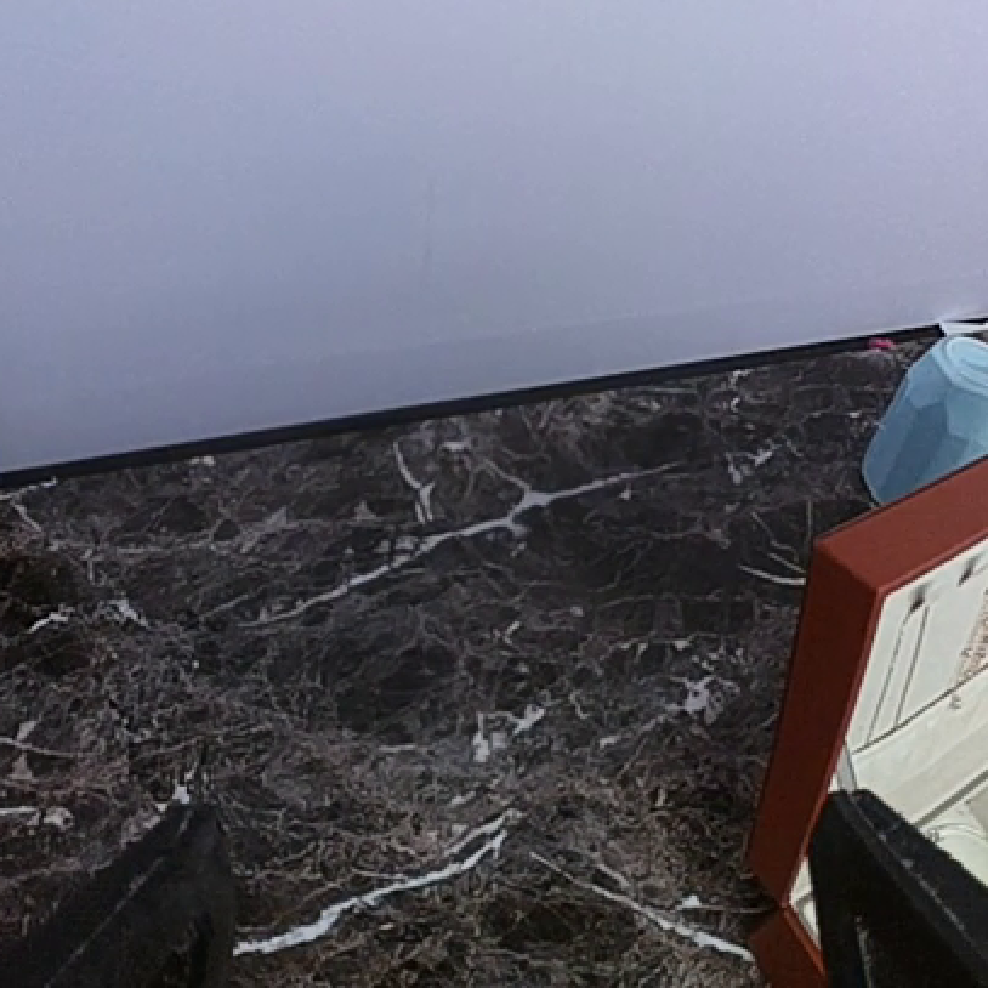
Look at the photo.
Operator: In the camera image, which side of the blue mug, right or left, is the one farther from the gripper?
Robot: Right.
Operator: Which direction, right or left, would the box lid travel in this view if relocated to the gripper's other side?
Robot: Left.
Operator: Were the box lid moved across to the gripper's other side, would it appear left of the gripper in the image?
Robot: Yes.
